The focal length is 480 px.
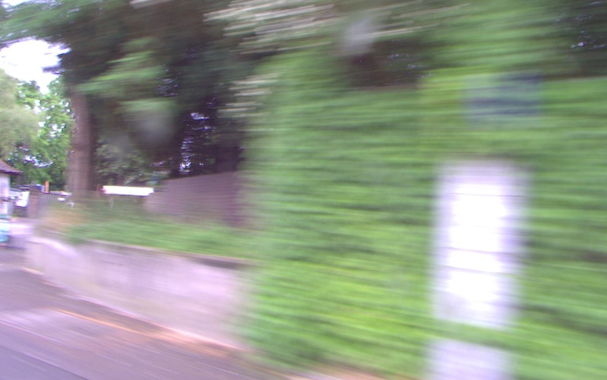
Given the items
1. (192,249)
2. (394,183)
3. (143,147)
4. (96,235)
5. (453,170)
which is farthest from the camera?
(143,147)

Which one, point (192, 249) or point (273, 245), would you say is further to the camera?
point (192, 249)

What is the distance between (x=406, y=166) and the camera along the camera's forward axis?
4414 millimetres

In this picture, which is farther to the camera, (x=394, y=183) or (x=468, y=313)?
(x=394, y=183)

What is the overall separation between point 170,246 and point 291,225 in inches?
90.9

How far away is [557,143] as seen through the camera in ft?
12.4

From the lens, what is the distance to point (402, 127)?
175 inches

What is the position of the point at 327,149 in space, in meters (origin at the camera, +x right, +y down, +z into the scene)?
(0.23, -0.37, 4.73)

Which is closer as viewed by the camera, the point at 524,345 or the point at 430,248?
the point at 524,345

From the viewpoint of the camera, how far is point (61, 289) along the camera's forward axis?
7.57 meters

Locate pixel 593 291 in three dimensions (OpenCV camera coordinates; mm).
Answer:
(2175, 728, 3570)

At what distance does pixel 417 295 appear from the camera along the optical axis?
13.6 ft

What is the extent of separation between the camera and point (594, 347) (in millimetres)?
3508

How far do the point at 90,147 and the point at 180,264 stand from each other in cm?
733

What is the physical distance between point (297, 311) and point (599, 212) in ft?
8.34

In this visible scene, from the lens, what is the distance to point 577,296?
3.74m

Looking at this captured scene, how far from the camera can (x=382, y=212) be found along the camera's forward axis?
4.51 meters

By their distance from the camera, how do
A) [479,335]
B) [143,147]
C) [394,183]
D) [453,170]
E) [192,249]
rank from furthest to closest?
1. [143,147]
2. [192,249]
3. [394,183]
4. [453,170]
5. [479,335]

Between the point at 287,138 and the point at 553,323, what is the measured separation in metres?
2.82

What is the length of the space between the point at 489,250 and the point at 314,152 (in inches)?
72.9

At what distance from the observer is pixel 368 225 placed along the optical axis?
15.0 ft

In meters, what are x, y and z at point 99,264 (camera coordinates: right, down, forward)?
(-2.96, 1.04, 6.81)

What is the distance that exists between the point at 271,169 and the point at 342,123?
2.71 ft
